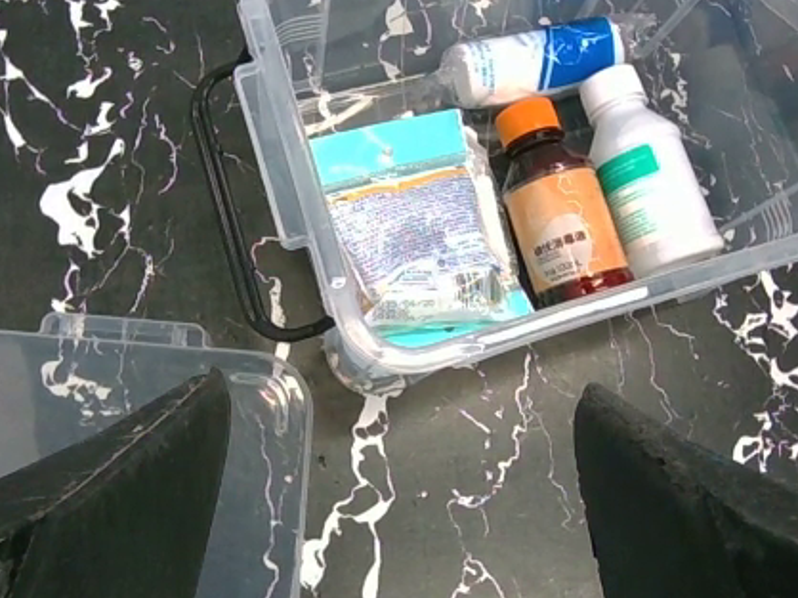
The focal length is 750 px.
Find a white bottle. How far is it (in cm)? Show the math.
Location: (646, 176)
Edges: (599, 184), (683, 153)
Apparent size = √((683 − 599)² + (184 − 153)²) = 90 px
Real size ≈ 4.0 cm
Depth = focal length × real size ÷ apparent size = 750 × 4.0 ÷ 90 = 33.3 cm
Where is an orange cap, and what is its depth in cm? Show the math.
Location: (531, 113)
Edges: (499, 129), (555, 109)
Apparent size = √((555 − 499)² + (129 − 109)²) = 59 px
Real size ≈ 2.7 cm
Depth = focal length × real size ÷ apparent size = 750 × 2.7 ÷ 59 = 34.3 cm
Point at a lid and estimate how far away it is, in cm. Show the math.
Location: (617, 81)
Edges: (583, 101), (637, 78)
Apparent size = √((637 − 583)² + (101 − 78)²) = 59 px
Real size ≈ 2.7 cm
Depth = focal length × real size ÷ apparent size = 750 × 2.7 ÷ 59 = 34.3 cm
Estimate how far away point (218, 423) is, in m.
0.144
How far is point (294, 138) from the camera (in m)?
0.239
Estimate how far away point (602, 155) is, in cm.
35.4
